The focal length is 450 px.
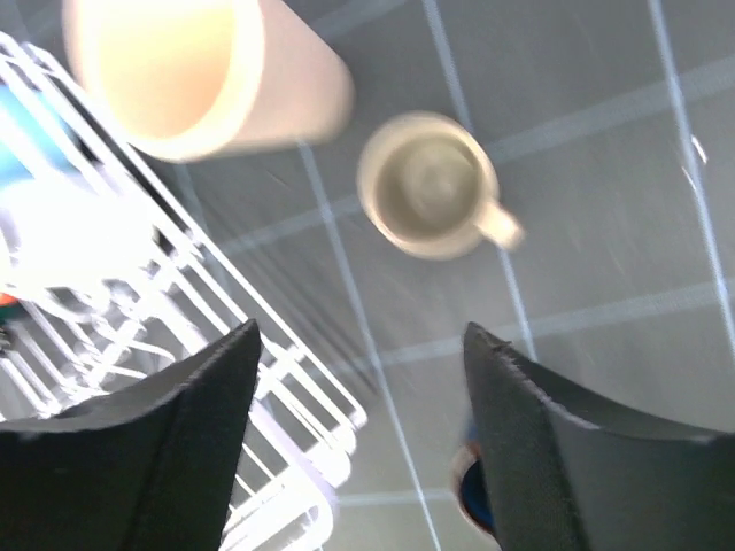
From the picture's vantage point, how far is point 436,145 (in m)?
0.259

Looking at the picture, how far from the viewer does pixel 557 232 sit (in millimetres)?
262

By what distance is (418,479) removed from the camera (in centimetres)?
33.0

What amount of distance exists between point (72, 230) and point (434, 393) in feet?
0.843

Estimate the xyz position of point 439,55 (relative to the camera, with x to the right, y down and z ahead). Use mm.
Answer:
(41, -129, 262)

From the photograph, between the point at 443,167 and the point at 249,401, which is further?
the point at 443,167

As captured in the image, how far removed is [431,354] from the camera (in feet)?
1.000

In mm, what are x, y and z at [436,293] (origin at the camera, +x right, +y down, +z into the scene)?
(44, 12, 294)

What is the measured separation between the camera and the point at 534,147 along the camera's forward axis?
25.6 cm

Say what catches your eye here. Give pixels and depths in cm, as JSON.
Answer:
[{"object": "olive cup", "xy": [431, 184], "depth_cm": 27.3}, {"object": "tumbler", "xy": [207, 69], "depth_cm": 23.0}]

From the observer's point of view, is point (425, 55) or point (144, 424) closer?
point (144, 424)

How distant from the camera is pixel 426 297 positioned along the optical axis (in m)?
0.297

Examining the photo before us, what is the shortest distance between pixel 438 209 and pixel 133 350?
0.981 feet

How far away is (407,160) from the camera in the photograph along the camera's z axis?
26.3 cm

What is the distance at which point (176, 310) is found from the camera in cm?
36.8

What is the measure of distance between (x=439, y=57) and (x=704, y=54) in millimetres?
133

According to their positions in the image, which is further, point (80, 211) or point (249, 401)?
point (80, 211)
